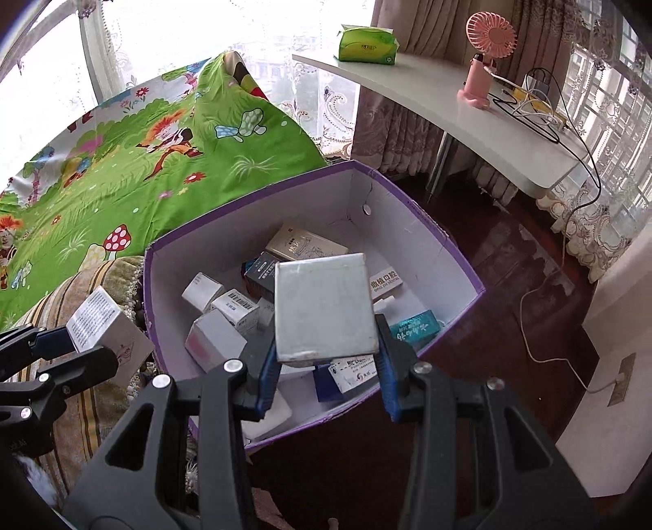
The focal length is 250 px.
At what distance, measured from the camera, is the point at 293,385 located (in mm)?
261

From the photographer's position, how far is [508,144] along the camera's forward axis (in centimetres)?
24.3

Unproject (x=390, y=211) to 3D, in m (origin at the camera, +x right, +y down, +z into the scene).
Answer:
(0.080, -0.055, 0.322)

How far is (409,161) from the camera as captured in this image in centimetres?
108.9

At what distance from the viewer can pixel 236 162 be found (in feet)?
1.05

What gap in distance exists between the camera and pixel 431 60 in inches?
23.58

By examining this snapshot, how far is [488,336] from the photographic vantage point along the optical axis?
2.715 ft

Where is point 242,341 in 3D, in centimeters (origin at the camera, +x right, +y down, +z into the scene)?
(-8.7, 8.7, 22.8)

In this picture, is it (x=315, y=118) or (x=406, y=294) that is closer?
(x=406, y=294)

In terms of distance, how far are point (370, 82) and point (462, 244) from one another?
1.01 metres

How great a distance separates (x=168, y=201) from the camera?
0.29 meters

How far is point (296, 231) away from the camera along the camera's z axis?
0.33m

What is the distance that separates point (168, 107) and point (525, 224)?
176.8 centimetres

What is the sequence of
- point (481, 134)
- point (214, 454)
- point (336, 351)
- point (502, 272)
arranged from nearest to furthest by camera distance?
point (214, 454)
point (336, 351)
point (481, 134)
point (502, 272)

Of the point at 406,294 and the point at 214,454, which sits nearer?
the point at 214,454

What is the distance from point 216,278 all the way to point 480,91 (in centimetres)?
52.2

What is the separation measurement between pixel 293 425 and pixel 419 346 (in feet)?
0.58

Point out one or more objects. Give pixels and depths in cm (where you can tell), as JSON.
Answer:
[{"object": "purple box", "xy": [163, 249], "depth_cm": 25.1}, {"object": "pink fan", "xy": [485, 53]}, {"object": "plain grey-white carton", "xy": [324, 306], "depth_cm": 9.7}, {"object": "white desk", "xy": [469, 118], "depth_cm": 27.3}, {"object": "green tissue pack", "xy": [367, 43], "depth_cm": 39.9}]
